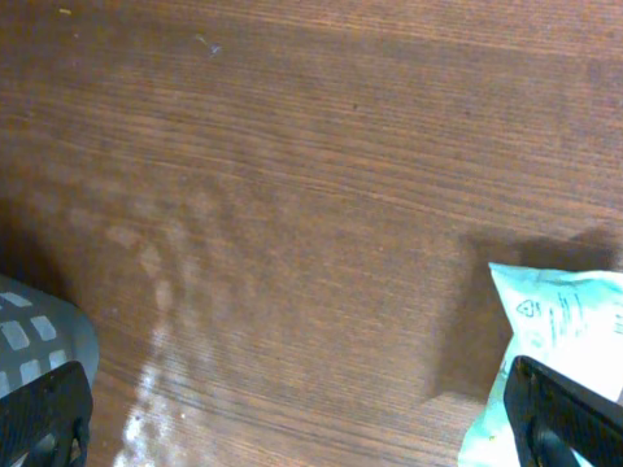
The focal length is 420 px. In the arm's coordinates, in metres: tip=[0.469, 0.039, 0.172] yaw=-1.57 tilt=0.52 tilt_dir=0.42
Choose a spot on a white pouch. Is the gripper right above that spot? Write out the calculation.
White pouch: pixel (583, 315)
Going straight down, the gripper lands at: (361, 291)
Error right in the picture ≈ 0.113 m
Error up in the picture ≈ -0.004 m
Picture right, in the arm's axes = (cos(yaw), sin(yaw)) = (cos(-1.57), sin(-1.57)) = (0.001, -1.000)
Picture up, in the arm's axes = (-sin(yaw), cos(yaw)) = (1.000, 0.001)
Move = error right × picture right + error up × picture up = 0.113 × (0.001, -1.000) + (-0.004) × (1.000, 0.001) = (-0.004, -0.113) m
Goal = tip + move = (0.469, 0.039) + (-0.004, -0.113) = (0.465, -0.074) m
Length of the move = √((-0.004)² + (-0.113)²) = 0.113 m
Lined up (within 0.02 m)? 0.113 ≥ 0.02, so no
